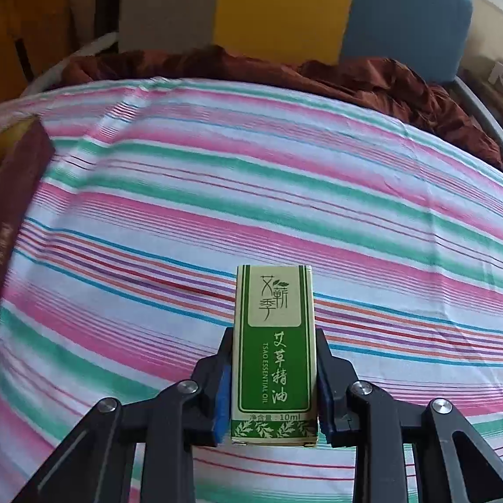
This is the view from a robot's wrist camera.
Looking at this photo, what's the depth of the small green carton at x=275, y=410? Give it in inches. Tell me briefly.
The distance from the camera to the small green carton at x=275, y=410 is 3.3 in.
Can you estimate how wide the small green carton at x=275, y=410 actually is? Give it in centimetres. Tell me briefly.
In reality, the small green carton at x=275, y=410 is 2.9 cm wide.
